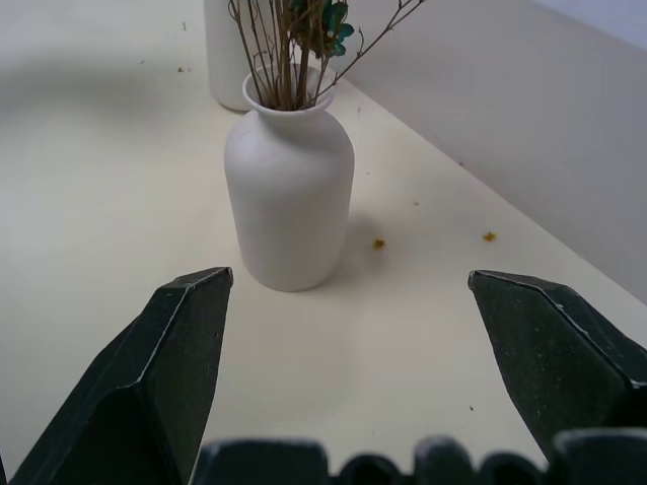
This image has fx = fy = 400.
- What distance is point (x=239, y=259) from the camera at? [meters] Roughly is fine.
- Its depth is about 0.31 meters.
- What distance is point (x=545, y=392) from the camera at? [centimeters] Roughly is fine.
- About 7 centimeters from the camera.
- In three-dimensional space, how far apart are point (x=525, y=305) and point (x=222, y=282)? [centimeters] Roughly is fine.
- Around 7 centimeters.
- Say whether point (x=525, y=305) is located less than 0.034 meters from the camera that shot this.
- no
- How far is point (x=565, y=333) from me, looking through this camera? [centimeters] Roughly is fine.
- Its depth is about 7 centimeters.
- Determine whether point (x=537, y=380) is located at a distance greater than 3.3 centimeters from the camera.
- yes
